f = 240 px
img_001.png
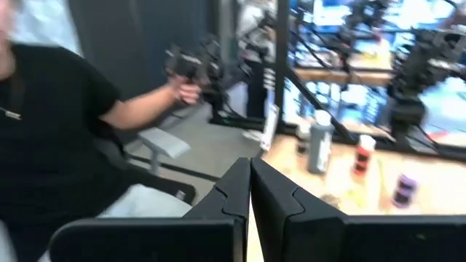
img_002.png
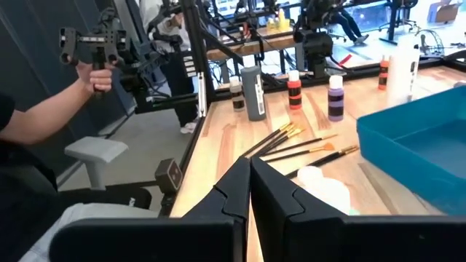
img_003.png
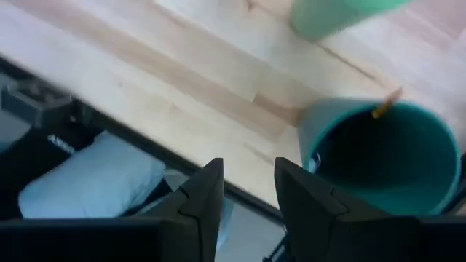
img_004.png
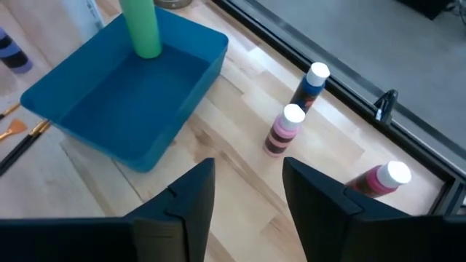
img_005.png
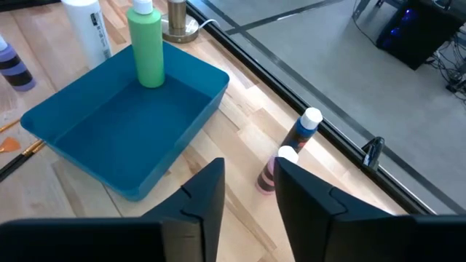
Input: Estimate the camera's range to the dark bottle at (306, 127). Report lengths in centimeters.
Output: Approx. 35.7 centimeters.
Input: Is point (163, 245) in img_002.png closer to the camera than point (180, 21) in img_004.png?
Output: Yes.
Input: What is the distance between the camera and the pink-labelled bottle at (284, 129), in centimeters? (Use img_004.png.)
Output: Approx. 29.8 centimeters.
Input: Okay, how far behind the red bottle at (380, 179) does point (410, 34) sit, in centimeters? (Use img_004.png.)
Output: Approx. 168.3 centimeters.
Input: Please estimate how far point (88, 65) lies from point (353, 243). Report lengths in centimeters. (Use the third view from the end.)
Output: Approx. 30.4 centimeters.
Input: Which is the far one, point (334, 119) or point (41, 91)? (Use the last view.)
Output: Point (334, 119).
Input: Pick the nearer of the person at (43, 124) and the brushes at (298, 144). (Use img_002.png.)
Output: The brushes.
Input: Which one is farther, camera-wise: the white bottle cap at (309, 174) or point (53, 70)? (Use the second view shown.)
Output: Point (53, 70).
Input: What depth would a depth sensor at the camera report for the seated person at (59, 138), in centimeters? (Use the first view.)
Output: Approx. 58.5 centimeters.
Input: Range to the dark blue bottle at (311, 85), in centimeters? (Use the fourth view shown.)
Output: Approx. 34.0 centimeters.
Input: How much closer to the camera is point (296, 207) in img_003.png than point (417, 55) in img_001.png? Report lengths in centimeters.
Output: 43.5 centimeters.
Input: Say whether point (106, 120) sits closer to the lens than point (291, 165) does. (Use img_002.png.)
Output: No.
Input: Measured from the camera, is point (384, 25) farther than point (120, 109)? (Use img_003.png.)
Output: No.
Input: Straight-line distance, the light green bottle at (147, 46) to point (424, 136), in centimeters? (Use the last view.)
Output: Approx. 212.2 centimeters.
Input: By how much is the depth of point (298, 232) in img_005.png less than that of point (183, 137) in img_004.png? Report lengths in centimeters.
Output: 28.7 centimeters.
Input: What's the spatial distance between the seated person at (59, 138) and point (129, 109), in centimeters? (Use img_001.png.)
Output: Approx. 21.3 centimeters.
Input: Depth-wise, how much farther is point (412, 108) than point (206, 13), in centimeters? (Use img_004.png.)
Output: Approx. 107.2 centimeters.
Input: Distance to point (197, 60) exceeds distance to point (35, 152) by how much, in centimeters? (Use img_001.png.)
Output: Approx. 15.3 centimeters.
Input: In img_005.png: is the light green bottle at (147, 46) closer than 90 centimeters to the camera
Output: Yes.
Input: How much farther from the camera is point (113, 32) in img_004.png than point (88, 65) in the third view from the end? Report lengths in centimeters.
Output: 11.7 centimeters.
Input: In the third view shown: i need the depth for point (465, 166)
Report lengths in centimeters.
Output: Approx. 23.7 centimeters.
